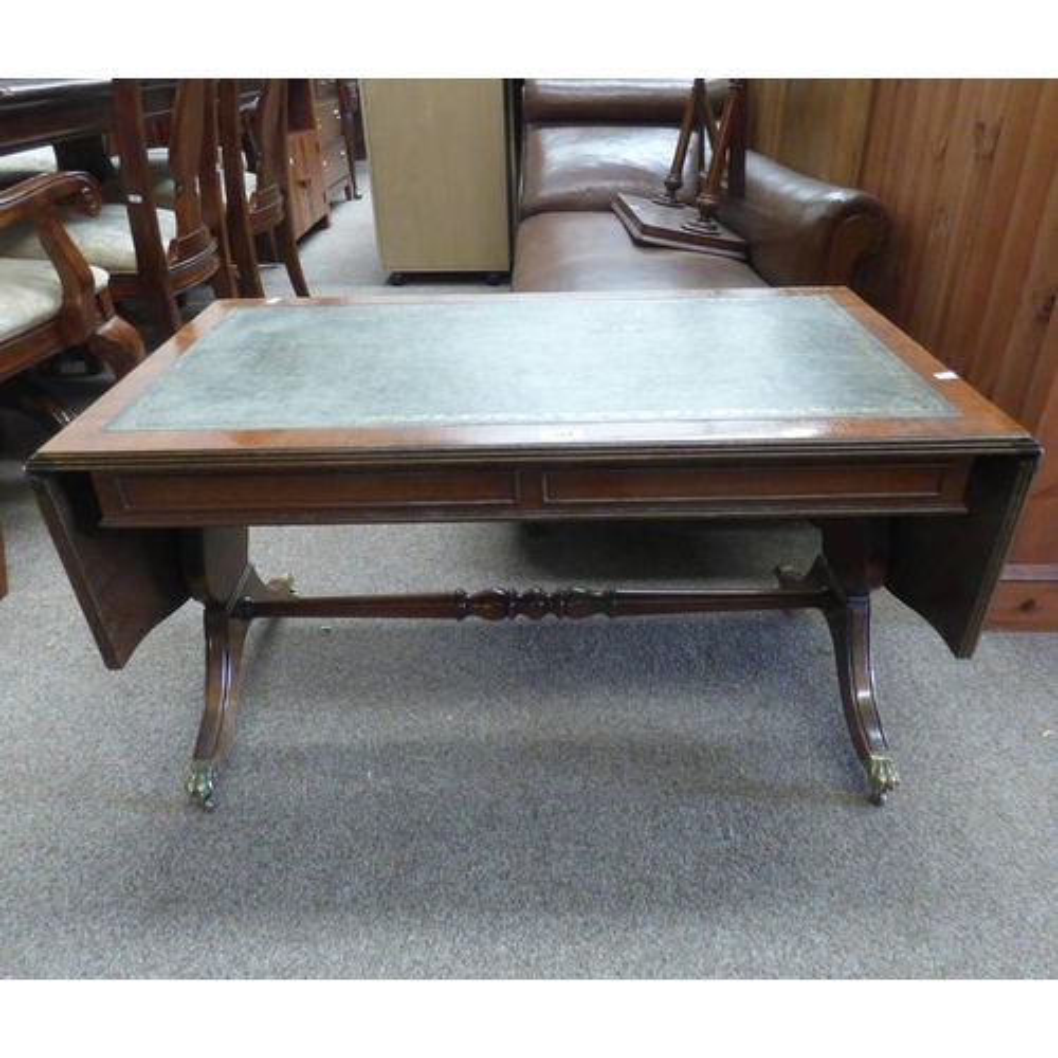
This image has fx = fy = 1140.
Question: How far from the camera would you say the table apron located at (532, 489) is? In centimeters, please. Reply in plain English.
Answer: The scene depth at the table apron located at (532, 489) is 119.2 cm.

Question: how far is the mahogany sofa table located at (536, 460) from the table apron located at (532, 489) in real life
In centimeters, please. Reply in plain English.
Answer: The distance from the table apron located at (532, 489) to the mahogany sofa table located at (536, 460) is 4.4 cm.

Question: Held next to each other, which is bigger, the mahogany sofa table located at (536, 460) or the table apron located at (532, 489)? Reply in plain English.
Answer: Going by longest dimension, the larger of the mahogany sofa table located at (536, 460) and the table apron located at (532, 489) is the mahogany sofa table.

